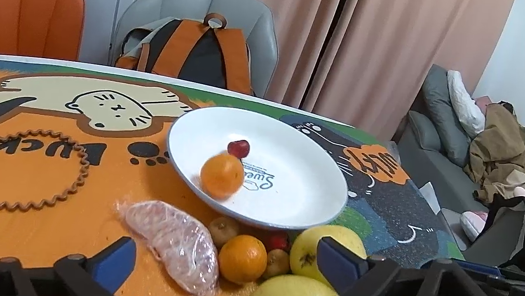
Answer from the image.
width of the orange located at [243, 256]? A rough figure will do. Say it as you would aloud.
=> thirty-seven millimetres
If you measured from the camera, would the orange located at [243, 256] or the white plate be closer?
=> the orange
